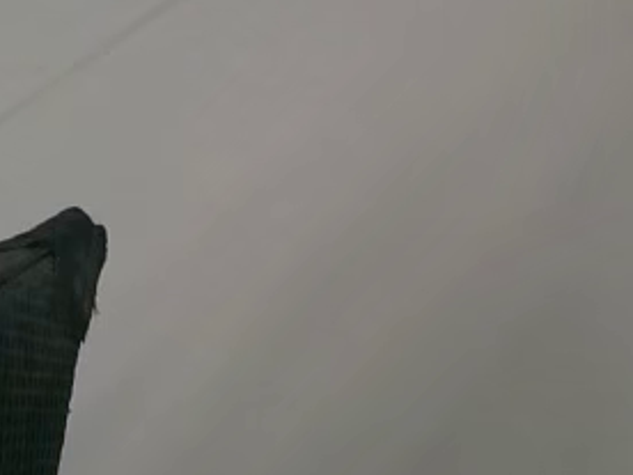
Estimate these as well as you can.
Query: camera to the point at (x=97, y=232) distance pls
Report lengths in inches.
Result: The camera is 4.2 in from the point at (x=97, y=232).
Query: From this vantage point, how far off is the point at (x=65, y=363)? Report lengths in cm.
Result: It's 9.4 cm away.
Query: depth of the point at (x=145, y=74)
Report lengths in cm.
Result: 23.1 cm, roughly.
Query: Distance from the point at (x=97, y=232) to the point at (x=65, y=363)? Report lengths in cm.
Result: approx 1.8 cm
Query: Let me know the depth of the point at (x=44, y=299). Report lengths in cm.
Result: The camera is 8.8 cm from the point at (x=44, y=299).
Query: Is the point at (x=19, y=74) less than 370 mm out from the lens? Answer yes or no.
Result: Yes.
